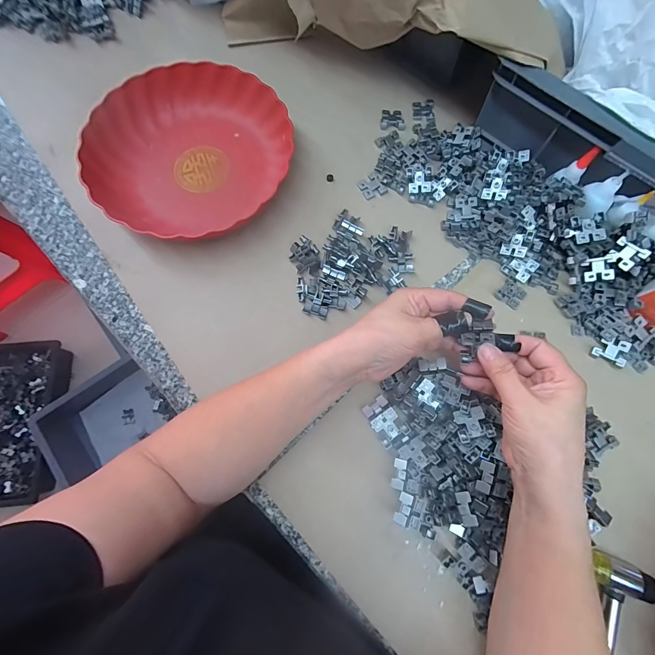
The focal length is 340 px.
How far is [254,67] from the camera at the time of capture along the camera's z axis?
0.484 metres

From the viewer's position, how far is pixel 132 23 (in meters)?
0.513

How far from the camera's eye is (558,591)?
0.240 meters

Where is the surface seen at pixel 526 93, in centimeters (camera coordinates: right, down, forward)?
(21.3, -25.0, 34.4)

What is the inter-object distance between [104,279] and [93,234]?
6.7 cm

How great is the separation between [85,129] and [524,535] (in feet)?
2.008

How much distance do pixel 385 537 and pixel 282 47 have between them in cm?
65.6

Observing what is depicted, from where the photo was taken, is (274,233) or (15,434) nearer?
(274,233)

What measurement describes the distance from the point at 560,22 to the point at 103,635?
1.940ft

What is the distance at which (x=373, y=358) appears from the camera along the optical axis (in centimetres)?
28.2

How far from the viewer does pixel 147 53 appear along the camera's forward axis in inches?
20.34

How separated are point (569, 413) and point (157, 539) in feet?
0.999

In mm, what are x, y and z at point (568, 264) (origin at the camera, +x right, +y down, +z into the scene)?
(283, -74, 382)

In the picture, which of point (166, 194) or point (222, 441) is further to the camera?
point (166, 194)

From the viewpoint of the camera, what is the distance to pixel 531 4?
1.006 feet

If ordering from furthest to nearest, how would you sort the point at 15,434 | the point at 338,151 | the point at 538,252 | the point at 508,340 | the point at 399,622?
the point at 15,434
the point at 338,151
the point at 538,252
the point at 399,622
the point at 508,340

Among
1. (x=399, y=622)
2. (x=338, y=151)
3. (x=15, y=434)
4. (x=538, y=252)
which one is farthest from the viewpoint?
(x=15, y=434)

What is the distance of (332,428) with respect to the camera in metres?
0.361

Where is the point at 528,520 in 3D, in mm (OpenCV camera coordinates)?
(155, 148, 261)

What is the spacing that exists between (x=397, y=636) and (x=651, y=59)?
22.87 inches

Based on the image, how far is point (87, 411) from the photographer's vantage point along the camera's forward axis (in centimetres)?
112.5

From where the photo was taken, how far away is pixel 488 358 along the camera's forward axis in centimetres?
27.8
